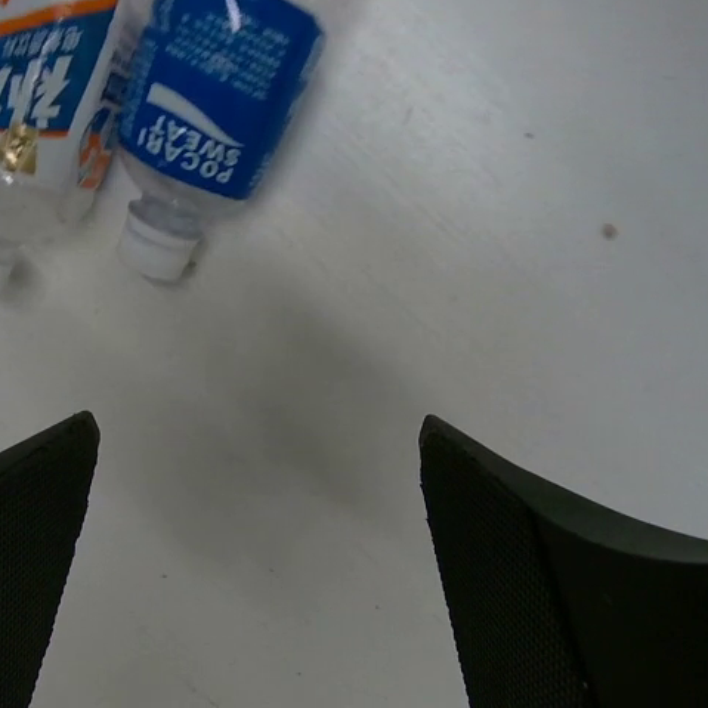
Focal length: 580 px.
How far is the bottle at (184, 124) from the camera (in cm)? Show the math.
Real span ≈ 5.7 cm
Edges: (124, 99), (270, 161)
Span in pixels = √((270 - 124)² + (161 - 99)²) = 159 px
Depth = focal length × real span / span in pixels = 580 × 5.7 / 159 = 20.8 cm
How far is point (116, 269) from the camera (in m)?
0.276
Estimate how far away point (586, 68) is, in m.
0.237
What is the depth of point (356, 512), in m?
0.298
